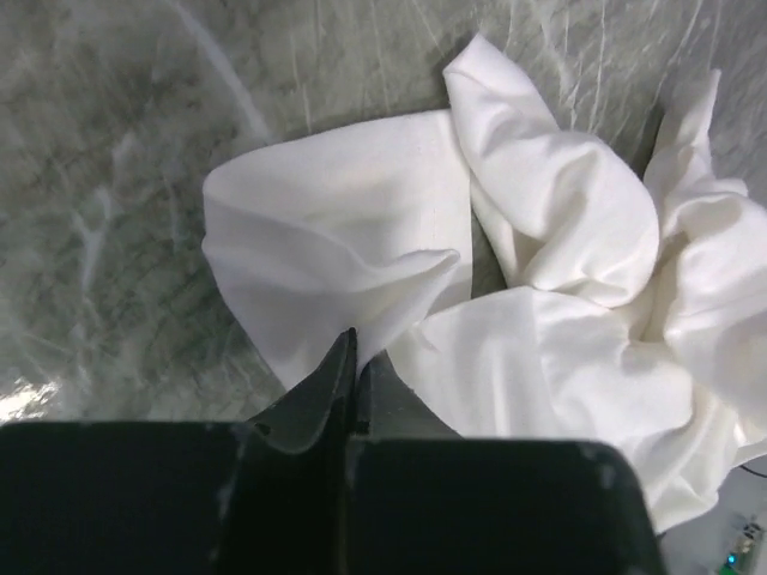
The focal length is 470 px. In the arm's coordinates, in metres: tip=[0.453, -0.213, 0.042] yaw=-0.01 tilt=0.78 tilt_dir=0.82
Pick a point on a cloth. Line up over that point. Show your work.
Cloth: at (621, 340)
Spot straight below the gripper: (326, 319)
Gap right in the image ≈ 0.113 m
Gap up in the image ≈ -0.017 m
Image right, in the arm's axes = (cos(yaw), sin(yaw)) = (cos(-0.01), sin(-0.01)) = (1.000, -0.010)
Image up, in the arm's axes = (-sin(yaw), cos(yaw)) = (0.010, 1.000)
Move = gap right · image right + gap up · image up = 0.113 · (1.000, -0.010) + (-0.017) · (0.010, 1.000) = (0.113, -0.018) m
Target = tip + move = (0.453, -0.213) + (0.113, -0.018) = (0.566, -0.231) m
Length of the move = √(0.113² + (-0.018)²) = 0.114 m
Lined up to begin with (within 0.02 m)? 0.114 ≥ 0.02, so no
